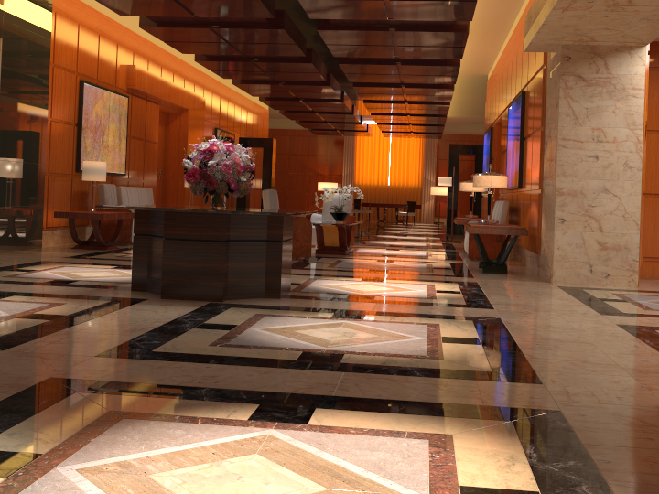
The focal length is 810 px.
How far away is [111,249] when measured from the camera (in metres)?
11.8

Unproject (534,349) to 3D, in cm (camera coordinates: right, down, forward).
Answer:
(125, 62, 501)

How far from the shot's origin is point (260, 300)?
6.81 m

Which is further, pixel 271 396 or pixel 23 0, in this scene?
pixel 23 0

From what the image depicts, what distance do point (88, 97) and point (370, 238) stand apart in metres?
7.61

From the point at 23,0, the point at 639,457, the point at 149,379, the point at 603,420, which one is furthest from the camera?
the point at 23,0

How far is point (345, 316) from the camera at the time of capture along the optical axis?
6055mm

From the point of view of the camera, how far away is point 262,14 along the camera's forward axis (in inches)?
416

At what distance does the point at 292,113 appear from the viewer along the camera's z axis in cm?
2338

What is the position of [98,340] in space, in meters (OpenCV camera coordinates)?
(-1.33, 0.54, 4.74)

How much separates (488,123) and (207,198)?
43.7ft

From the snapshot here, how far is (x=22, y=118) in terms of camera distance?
10.8 meters

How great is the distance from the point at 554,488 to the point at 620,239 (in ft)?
23.3

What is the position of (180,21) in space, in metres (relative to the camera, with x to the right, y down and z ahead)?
(-2.18, -3.30, 11.69)

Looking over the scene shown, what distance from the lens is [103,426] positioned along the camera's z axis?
10.0 feet

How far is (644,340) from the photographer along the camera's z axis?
5482mm

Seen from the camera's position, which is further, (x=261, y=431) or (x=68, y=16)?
(x=68, y=16)

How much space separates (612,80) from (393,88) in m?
8.47

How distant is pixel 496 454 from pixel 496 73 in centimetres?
1569

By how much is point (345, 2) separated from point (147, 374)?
272 inches

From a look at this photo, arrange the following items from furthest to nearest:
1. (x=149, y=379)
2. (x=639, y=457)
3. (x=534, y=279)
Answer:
(x=534, y=279) > (x=149, y=379) > (x=639, y=457)

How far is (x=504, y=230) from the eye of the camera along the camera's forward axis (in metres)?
10.0

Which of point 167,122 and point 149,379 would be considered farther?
point 167,122
